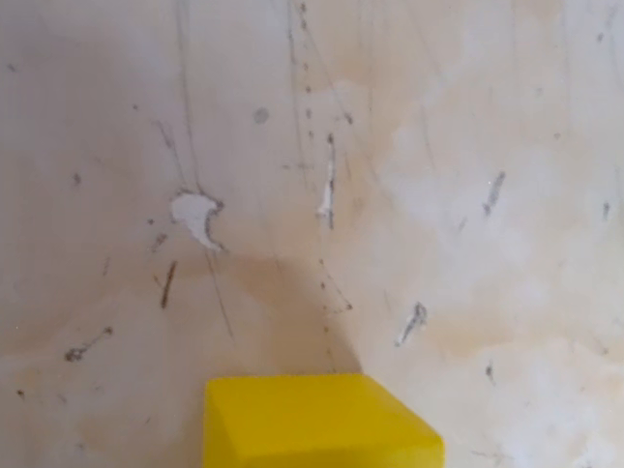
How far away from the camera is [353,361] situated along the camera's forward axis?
0.319 ft

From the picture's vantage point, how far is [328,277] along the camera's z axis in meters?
0.094

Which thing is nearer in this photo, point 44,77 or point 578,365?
point 44,77

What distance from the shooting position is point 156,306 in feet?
0.285

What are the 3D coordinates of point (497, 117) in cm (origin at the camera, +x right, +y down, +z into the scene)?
(2.7, -1.5, 10.0)

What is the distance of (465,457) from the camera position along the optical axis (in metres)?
0.105

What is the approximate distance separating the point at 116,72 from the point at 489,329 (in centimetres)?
6.6

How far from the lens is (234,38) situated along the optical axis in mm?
87

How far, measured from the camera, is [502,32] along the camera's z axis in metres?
0.099

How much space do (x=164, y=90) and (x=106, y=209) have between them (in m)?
0.016

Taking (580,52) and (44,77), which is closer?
(44,77)

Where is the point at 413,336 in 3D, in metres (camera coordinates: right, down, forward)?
(0.015, 0.015, 0.100)

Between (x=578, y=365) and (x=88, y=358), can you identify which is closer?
(x=88, y=358)

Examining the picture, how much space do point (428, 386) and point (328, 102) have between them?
0.043 m

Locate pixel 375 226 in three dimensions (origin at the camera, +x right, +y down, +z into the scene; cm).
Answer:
(0.9, -0.1, 9.6)

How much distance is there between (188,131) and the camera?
8.6cm

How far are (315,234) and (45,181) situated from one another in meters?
0.037

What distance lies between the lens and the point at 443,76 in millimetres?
97

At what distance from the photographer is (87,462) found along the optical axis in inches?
3.38

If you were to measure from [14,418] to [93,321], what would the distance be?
0.016 meters
